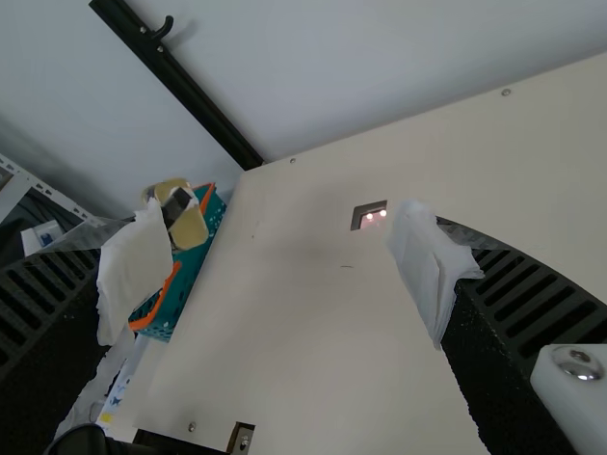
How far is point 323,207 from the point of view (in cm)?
71.1

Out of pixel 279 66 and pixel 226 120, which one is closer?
pixel 279 66

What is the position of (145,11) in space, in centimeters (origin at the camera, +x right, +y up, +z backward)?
(-31.0, 42.3, -73.1)

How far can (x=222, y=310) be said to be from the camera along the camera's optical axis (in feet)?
2.298

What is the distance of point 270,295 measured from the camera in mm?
653

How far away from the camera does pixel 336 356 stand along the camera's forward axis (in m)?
0.514

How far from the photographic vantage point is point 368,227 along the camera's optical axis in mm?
618

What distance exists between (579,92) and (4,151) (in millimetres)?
1575

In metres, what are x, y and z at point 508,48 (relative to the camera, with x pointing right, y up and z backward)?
(0.342, 0.298, -0.626)

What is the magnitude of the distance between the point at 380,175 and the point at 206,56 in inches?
17.40

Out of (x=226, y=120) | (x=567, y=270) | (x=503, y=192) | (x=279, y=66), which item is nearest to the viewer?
(x=567, y=270)

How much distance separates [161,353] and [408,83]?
2.629ft

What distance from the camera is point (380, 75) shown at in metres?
0.720

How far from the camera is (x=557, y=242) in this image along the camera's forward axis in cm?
43.8

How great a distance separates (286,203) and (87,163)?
788 mm

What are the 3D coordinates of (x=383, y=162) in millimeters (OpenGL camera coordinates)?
(146, 118, -686)

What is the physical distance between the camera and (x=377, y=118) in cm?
79.6

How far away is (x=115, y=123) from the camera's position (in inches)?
39.75

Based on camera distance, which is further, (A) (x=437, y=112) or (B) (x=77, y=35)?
(B) (x=77, y=35)

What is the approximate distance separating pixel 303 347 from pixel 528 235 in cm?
33.5

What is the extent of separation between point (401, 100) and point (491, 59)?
171 mm

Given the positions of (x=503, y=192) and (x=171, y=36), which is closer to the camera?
(x=503, y=192)

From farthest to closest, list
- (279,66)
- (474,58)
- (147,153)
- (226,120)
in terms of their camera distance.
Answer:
(147,153), (226,120), (279,66), (474,58)
